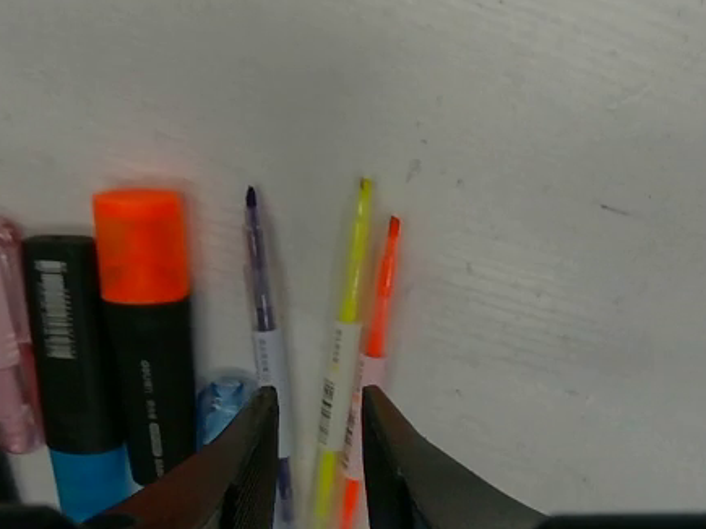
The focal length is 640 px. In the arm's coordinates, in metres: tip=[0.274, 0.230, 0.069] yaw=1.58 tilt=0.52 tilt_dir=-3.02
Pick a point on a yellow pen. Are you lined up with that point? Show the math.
Yellow pen: at (340, 375)
Going straight down, the gripper lands at: (334, 299)
Error right in the image: about 0.003 m
Error up in the image: about -0.025 m
Image right, in the arm's axes = (cos(yaw), sin(yaw)) = (cos(1.58), sin(1.58)) = (-0.009, 1.000)
Image up, in the arm's axes = (-sin(yaw), cos(yaw)) = (-1.000, -0.009)
Move = error right * image right + error up * image up = 0.003 * (-0.009, 1.000) + (-0.025) * (-1.000, -0.009) = (0.025, 0.003) m
Goal = tip + move = (0.274, 0.230) + (0.025, 0.003) = (0.299, 0.233) m
Distance to move = sqrt(0.025^2 + 0.003^2) = 0.025 m
Lined up (within 0.02 m)? 0.025 >= 0.02, so no
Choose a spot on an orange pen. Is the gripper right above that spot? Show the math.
Orange pen: at (372, 359)
Going straight down, the gripper lands at: (334, 299)
Error right in the image: about 0.013 m
Error up in the image: about -0.020 m
Image right, in the arm's axes = (cos(yaw), sin(yaw)) = (cos(1.58), sin(1.58)) = (-0.009, 1.000)
Image up, in the arm's axes = (-sin(yaw), cos(yaw)) = (-1.000, -0.009)
Move = error right * image right + error up * image up = 0.013 * (-0.009, 1.000) + (-0.020) * (-1.000, -0.009) = (0.020, 0.013) m
Goal = tip + move = (0.274, 0.230) + (0.020, 0.013) = (0.294, 0.243) m
Distance to move = sqrt(0.020^2 + 0.013^2) = 0.024 m
Lined up (within 0.02 m)? 0.024 >= 0.02, so no
